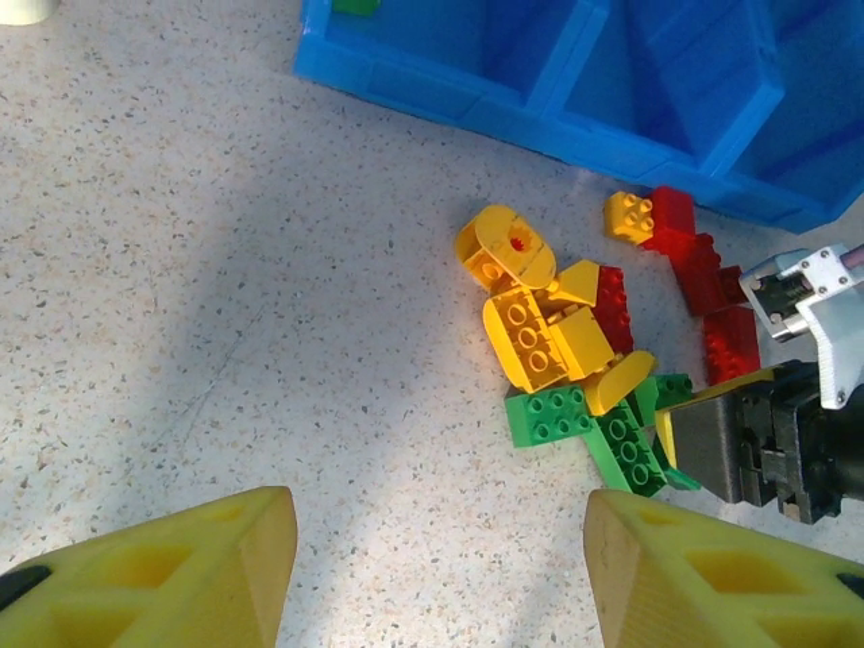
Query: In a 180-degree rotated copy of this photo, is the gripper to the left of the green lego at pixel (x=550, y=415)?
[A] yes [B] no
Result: B
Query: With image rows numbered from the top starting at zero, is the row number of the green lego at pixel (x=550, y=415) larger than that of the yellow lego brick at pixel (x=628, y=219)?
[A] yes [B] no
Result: A
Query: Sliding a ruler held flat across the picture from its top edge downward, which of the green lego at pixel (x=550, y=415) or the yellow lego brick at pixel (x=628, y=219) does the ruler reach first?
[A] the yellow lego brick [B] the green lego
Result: A
